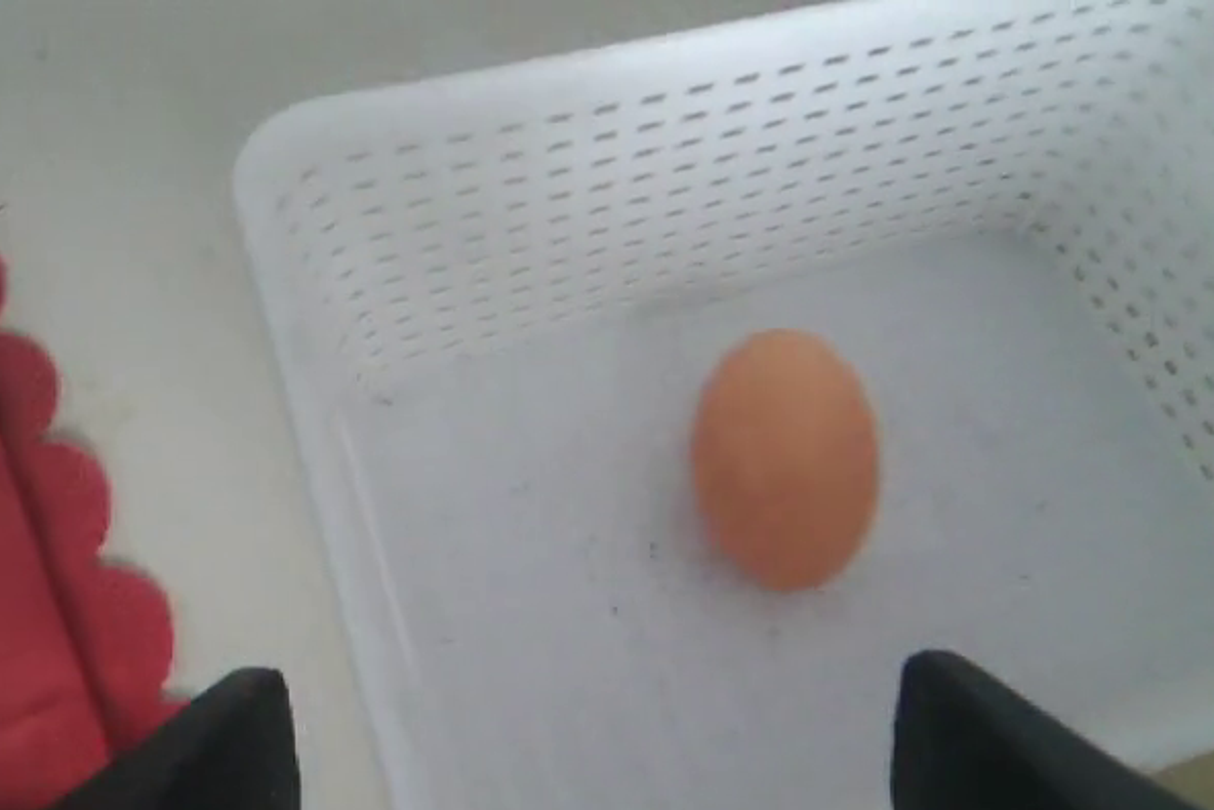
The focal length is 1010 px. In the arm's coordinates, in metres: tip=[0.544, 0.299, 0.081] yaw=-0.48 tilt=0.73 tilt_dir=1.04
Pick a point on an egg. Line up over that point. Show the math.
Egg: pixel (784, 458)
Where the gripper would land: (555, 787)
Error right in the image ≈ 0.046 m
Error up in the image ≈ 0.067 m
Image right, in the arm's axes = (cos(yaw), sin(yaw)) = (cos(-0.48), sin(-0.48)) = (0.887, -0.462)
Image up, in the arm's axes = (-sin(yaw), cos(yaw)) = (0.462, 0.887)
Move = error right · image right + error up · image up = 0.046 · (0.887, -0.462) + 0.067 · (0.462, 0.887) = (0.072, 0.038) m
New position = tip + move = (0.544, 0.299) + (0.072, 0.038) = (0.616, 0.337) m
Distance to move = √(0.072² + 0.038²) = 0.081 m
Lined up to begin with (within 0.02 m)? 0.081 ≥ 0.02, so no
